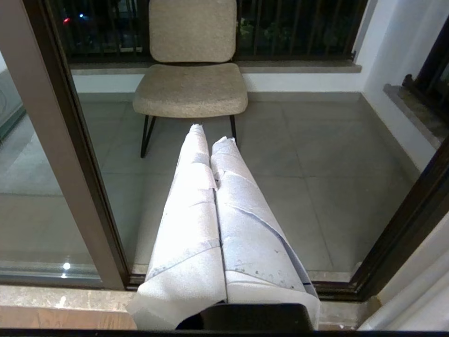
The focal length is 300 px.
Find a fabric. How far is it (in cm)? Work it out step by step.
Location: (181, 91)
Edges: (136, 92), (246, 89)
Size in the image = sqrt((246 - 136)^2 + (92 - 89)^2) = 110 px
Actual size: about 58.2 cm
Depth = focal length * actual size / size in the image = 300 * 58.2 / 110 = 158.7 cm
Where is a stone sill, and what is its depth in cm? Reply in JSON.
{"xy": [251, 67], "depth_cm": 203.3}
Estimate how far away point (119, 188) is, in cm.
166.5
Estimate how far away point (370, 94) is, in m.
1.98
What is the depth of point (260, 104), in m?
2.09
